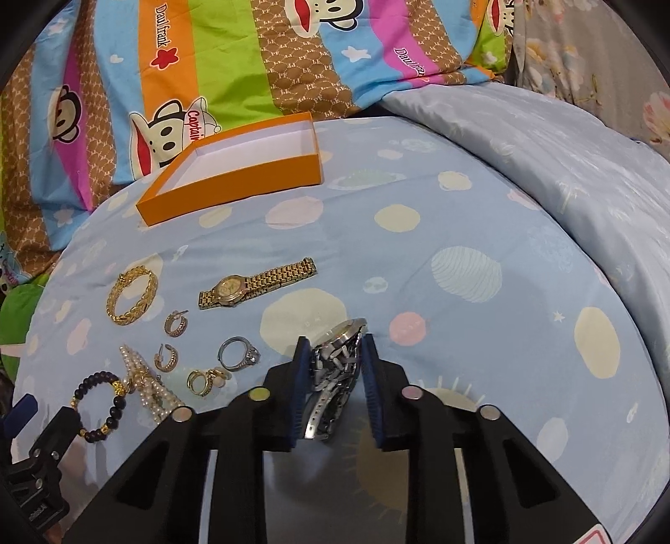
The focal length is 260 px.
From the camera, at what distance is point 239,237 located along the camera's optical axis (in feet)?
0.636

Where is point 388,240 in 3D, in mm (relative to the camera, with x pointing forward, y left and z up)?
(174, -35, 28)

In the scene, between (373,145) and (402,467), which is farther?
(373,145)

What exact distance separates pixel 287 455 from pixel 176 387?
7.5 cm

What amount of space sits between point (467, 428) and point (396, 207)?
6.79 inches

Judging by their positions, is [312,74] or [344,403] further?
[312,74]

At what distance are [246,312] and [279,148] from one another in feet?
0.876

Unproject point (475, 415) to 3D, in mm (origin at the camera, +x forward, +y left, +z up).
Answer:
(62, -41, -40)

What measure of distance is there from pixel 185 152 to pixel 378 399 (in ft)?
1.398

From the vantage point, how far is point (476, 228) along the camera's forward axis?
0.174 metres

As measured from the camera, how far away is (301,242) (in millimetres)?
182

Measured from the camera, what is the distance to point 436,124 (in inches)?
11.73

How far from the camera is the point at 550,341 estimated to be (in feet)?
0.359

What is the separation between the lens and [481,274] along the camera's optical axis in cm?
14.6

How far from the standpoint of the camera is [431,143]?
289mm

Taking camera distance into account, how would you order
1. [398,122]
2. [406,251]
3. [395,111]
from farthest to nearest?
[395,111] > [398,122] > [406,251]

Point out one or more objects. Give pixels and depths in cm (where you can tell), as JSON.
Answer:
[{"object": "pale blue quilt", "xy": [545, 159]}, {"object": "gold chain bracelet", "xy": [130, 295]}, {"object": "empty orange box", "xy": [235, 168]}, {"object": "gold watch", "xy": [256, 285], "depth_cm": 15.8}, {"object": "silver watch", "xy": [337, 356], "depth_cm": 11.3}]

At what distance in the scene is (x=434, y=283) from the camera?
5.75 inches
